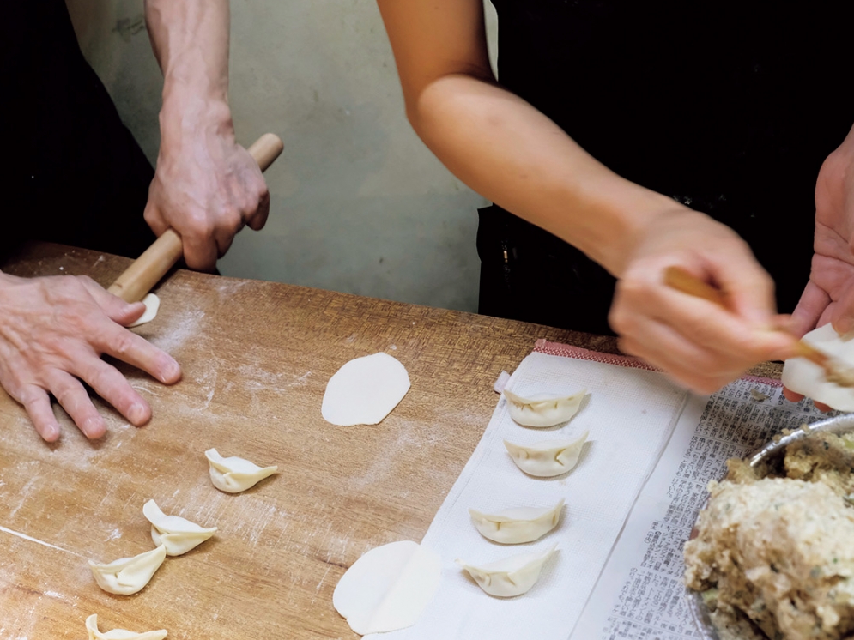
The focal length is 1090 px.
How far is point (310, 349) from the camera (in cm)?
96.4
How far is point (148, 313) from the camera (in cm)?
103.5
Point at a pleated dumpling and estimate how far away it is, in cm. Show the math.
Position in the image: (509, 572)
Edge pixels: (474, 580), (556, 549)
Apparent size = √((556 - 474)² + (580 - 549)²) = 88 px
Actual size ≈ 6.0 cm
Depth = focal length · actual size / apparent size = 1090 · 6.0 / 88 = 74.3 cm
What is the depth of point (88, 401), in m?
0.933
